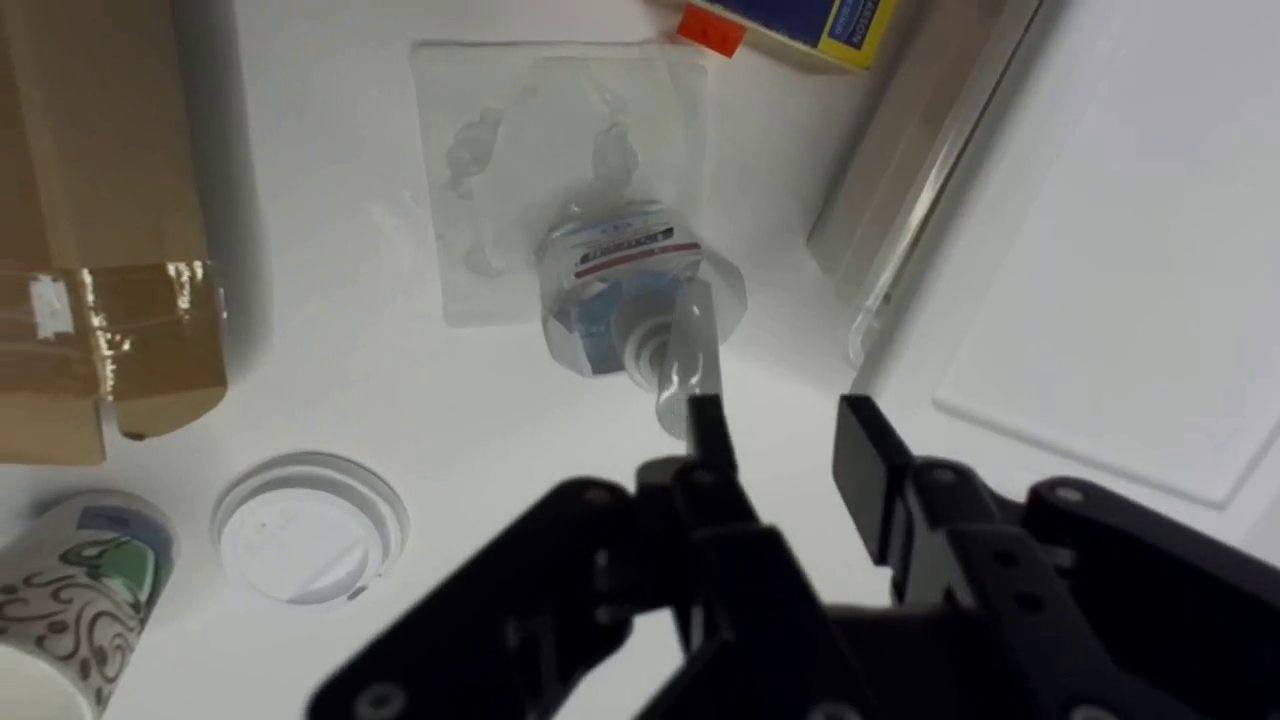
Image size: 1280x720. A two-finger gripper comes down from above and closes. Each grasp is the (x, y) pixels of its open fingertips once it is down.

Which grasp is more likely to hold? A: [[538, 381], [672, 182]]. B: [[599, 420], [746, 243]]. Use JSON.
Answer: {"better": "B", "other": "misses"}

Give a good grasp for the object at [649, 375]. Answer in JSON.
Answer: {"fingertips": [[592, 383], [752, 311]]}

